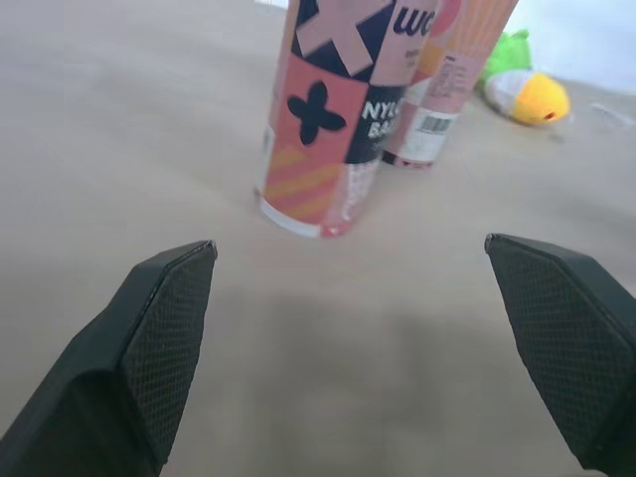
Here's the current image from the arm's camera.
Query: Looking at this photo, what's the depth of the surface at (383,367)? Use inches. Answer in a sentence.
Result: The scene depth at the surface at (383,367) is 6in.
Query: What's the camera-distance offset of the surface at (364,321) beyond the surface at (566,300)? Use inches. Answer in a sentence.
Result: From the viewpoint, the surface at (364,321) is farther than the surface at (566,300) by approximately 4in.
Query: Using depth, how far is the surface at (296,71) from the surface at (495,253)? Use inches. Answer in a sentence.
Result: The real-world distance between the surface at (296,71) and the surface at (495,253) is approximately 5in.
